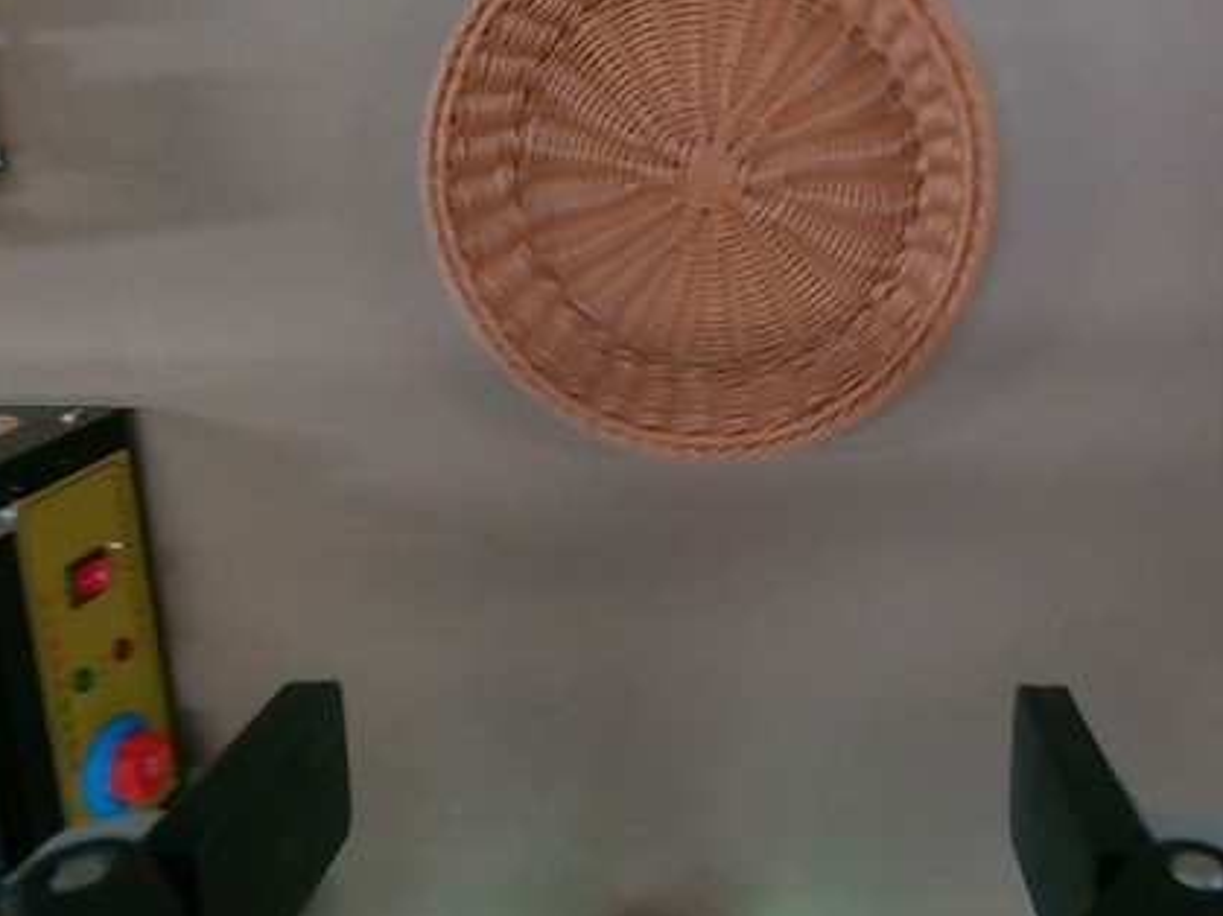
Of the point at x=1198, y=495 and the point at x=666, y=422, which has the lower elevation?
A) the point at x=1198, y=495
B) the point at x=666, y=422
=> A
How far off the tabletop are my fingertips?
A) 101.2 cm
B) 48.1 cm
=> B
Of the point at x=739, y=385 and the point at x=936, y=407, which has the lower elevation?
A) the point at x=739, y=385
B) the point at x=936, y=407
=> B
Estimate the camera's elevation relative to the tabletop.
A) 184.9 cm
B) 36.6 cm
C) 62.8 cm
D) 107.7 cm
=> C
